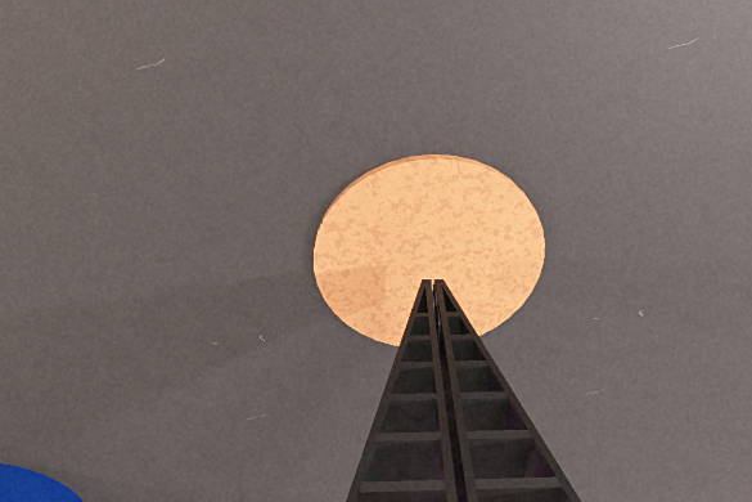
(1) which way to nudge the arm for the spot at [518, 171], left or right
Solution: right
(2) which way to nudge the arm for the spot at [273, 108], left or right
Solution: left
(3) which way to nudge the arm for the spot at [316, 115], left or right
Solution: left
